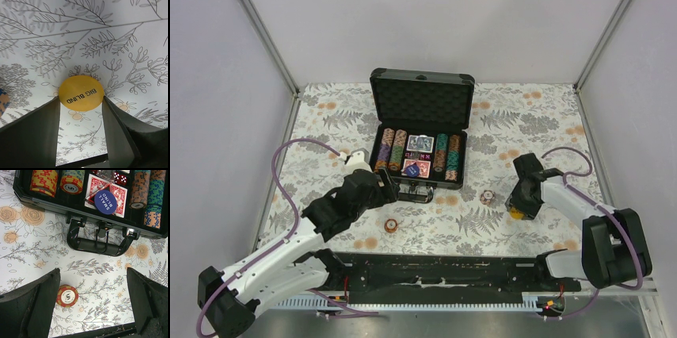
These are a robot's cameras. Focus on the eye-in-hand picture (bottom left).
Find the true width of the blue button @ [105, 201].
Answer:
It's about 0.048 metres across.
What is the depth value of the table @ [23, 250]?
Answer:
That's 0.242 metres.
Roughly how far is the loose chip @ [67, 296] from the red deck @ [96, 185] in the actual scene?
Answer:
It comes to 0.220 metres.
Please tell me the depth of the loose chip @ [67, 296] as seen from the camera.
Answer:
Its depth is about 0.255 metres.
Compute the depth of the red deck @ [96, 185] in camera coordinates.
Answer:
It's roughly 0.267 metres from the lens.
